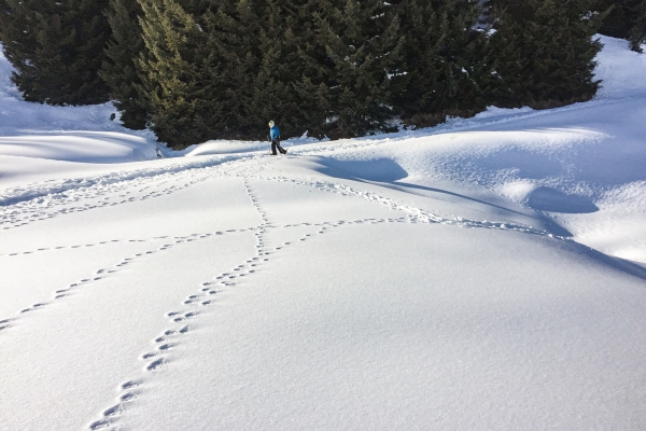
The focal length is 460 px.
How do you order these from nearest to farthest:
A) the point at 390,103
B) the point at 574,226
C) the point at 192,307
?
the point at 192,307 → the point at 574,226 → the point at 390,103

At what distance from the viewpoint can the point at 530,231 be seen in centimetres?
699

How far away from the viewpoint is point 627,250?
7.71 meters

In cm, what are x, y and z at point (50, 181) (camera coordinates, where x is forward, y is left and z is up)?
(1045, 625, 78)

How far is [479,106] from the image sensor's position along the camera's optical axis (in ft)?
71.0

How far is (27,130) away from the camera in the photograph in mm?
22750

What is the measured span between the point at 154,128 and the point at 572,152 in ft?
65.3

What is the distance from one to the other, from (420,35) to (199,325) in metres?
20.2

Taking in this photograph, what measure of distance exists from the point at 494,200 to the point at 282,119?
14.3 meters

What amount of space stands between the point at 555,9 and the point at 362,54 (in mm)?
10006

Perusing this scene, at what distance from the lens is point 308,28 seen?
20.8 metres

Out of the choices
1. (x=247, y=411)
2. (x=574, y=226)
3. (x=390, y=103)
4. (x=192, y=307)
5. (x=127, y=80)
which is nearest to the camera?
(x=247, y=411)

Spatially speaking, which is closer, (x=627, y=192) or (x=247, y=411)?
(x=247, y=411)

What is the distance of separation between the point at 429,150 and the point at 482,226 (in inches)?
258

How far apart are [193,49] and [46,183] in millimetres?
14273

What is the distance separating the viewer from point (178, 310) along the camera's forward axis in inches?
149

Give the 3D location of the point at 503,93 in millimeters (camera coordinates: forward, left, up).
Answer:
(22203, -8771, 5943)

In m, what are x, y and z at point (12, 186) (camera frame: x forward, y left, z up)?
(9.92, 6.75, 0.62)

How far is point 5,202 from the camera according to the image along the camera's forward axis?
28.7 ft

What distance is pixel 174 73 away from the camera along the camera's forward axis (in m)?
21.9

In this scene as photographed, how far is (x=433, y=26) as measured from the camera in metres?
20.4

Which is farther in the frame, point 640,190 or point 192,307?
point 640,190

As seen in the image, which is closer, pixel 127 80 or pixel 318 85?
pixel 318 85
